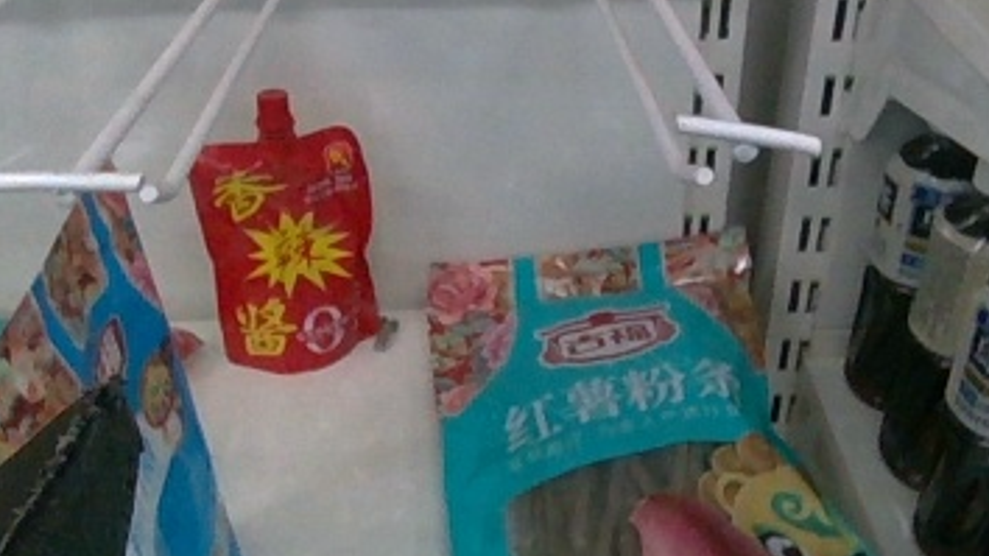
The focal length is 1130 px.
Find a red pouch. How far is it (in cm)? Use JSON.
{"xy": [280, 196], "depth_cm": 61.8}
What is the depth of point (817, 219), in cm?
70.8
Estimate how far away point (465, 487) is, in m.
0.56
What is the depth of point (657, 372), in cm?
58.6
